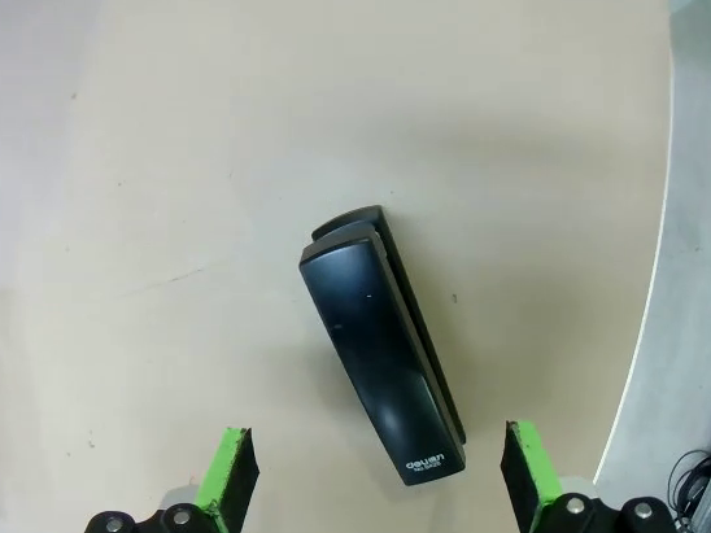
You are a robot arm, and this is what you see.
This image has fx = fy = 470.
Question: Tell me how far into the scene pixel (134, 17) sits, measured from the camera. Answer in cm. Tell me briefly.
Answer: Around 20.6 centimetres.

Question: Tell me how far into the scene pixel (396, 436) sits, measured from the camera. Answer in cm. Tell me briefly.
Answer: Around 17.6 centimetres.

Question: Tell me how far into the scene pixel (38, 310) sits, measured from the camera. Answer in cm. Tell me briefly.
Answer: Around 23.9 centimetres.

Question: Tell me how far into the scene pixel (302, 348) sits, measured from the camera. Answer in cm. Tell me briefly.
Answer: Around 22.0 centimetres.

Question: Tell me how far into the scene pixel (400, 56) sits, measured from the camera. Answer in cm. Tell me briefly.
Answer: Around 19.4 centimetres.

